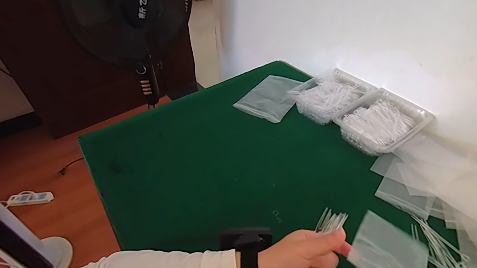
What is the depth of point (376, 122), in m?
0.540
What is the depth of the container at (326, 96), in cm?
63.8
